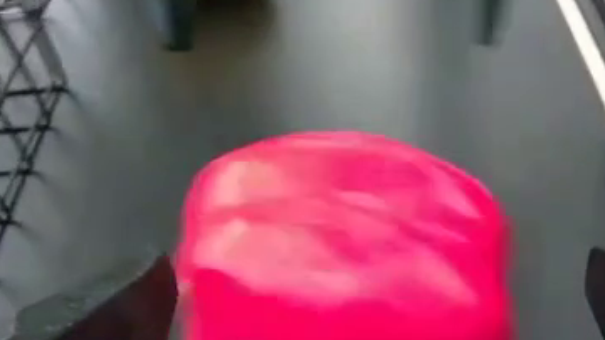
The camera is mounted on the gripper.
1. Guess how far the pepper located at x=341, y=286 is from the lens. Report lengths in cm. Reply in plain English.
I'd estimate 11.1cm.
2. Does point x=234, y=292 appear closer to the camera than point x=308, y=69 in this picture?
yes
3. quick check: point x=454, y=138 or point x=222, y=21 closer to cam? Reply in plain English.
Point x=454, y=138 is in front.
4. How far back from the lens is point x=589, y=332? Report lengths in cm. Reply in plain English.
It's roughly 17.0cm from the lens.
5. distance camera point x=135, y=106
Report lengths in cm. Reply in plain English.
26.1cm from the camera.
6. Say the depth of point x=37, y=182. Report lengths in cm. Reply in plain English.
It's 24.0cm away.
